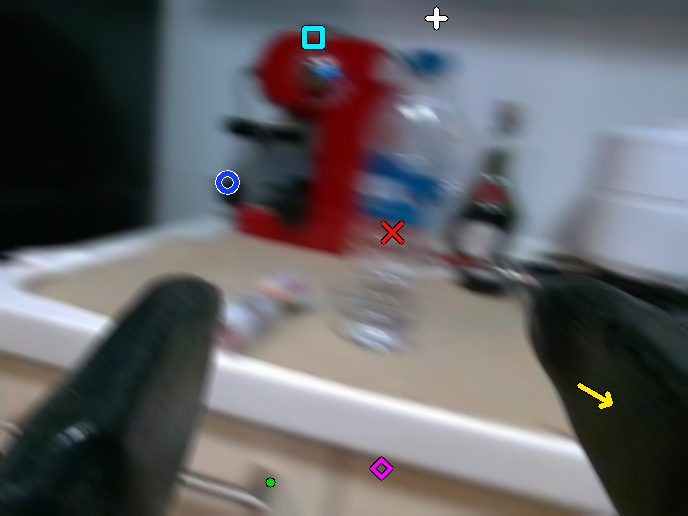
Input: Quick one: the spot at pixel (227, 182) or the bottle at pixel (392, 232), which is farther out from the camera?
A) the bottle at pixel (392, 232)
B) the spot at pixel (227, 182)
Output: B
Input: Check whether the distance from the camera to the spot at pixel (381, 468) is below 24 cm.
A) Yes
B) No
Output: B
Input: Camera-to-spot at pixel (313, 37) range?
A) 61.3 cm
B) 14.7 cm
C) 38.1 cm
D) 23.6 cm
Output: A
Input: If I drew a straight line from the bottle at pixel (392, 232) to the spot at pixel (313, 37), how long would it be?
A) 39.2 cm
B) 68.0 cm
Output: A
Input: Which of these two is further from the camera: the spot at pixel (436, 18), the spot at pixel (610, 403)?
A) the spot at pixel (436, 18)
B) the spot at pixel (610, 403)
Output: A
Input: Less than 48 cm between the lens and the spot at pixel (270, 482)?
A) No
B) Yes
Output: B
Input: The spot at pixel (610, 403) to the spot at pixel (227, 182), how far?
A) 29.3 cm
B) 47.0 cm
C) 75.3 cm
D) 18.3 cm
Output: C
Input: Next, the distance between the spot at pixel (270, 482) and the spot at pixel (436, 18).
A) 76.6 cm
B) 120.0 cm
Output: A
